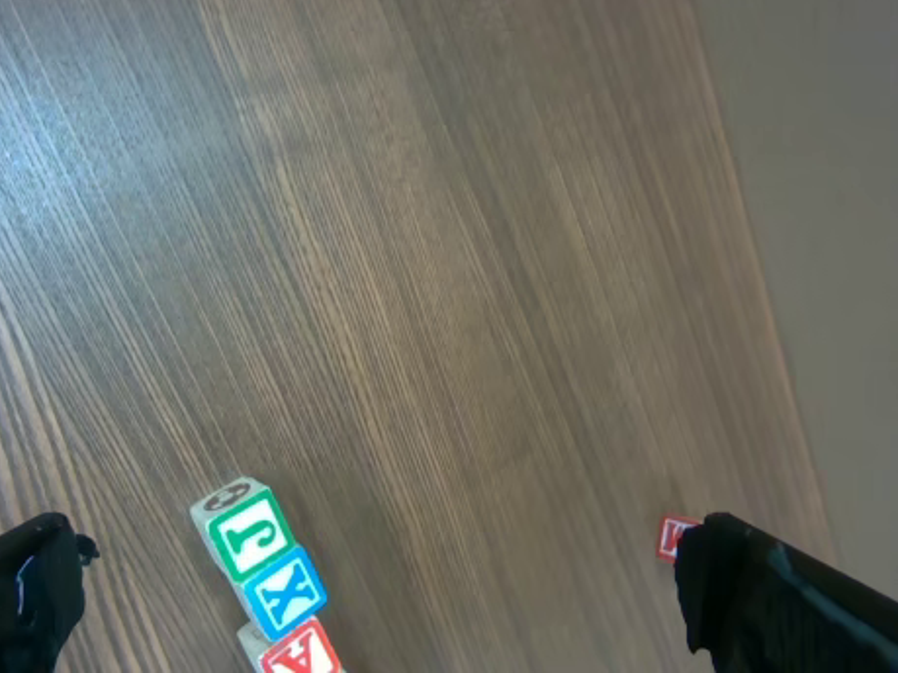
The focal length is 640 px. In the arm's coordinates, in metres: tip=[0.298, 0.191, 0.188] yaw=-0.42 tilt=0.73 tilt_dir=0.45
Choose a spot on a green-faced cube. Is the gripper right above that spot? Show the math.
Green-faced cube: pixel (239, 519)
Spot straight below the gripper: (151, 432)
Gap right in the picture ≈ 0.030 m
Gap up in the picture ≈ -0.034 m
Picture right, in the arm's axes = (cos(yaw), sin(yaw)) = (cos(-0.42), sin(-0.42)) = (0.913, -0.408)
Picture up, in the arm's axes = (-sin(yaw), cos(yaw)) = (0.408, 0.913)
Move = gap right × picture right + gap up × picture up = 0.030 × (0.913, -0.408) + (-0.034) × (0.408, 0.913) = (0.014, -0.043) m
Target = tip + move = (0.298, 0.191) + (0.014, -0.043) = (0.312, 0.148) m
Length of the move = √(0.014² + (-0.043)²) = 0.045 m
Lined up (within 0.02 m)? 0.045 ≥ 0.02, so no
